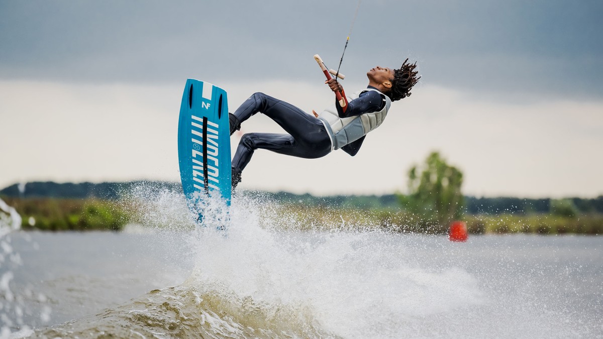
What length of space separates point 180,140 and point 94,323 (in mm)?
3016

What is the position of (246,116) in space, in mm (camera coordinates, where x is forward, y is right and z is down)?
(11281, -554, -541)

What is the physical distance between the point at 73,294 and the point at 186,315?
9.16m

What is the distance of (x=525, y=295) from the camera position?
1837 cm

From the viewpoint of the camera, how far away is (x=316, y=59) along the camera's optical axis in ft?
34.7

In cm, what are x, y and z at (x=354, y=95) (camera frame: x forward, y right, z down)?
(1181, 56, -79)

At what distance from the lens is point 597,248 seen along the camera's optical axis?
160 feet

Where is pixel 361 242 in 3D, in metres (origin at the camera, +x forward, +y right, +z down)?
(13.12, 0.71, 0.87)

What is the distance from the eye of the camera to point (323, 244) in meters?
12.5

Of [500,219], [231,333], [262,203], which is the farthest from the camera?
[500,219]

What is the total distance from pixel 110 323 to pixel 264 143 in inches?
143

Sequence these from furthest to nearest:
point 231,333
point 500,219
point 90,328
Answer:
1. point 500,219
2. point 231,333
3. point 90,328

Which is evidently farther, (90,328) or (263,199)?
(263,199)

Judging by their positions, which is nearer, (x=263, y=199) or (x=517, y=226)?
(x=263, y=199)

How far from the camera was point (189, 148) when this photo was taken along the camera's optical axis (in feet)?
36.8

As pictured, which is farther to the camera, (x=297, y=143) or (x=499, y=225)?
(x=499, y=225)

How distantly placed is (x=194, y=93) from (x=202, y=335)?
278 centimetres

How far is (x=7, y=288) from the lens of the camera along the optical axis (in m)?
19.8

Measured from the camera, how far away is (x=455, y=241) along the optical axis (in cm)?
4550

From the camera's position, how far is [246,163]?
1176 cm

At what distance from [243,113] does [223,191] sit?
2.71 ft

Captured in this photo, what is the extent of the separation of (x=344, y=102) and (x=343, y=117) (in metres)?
0.27

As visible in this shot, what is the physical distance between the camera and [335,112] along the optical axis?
1173cm
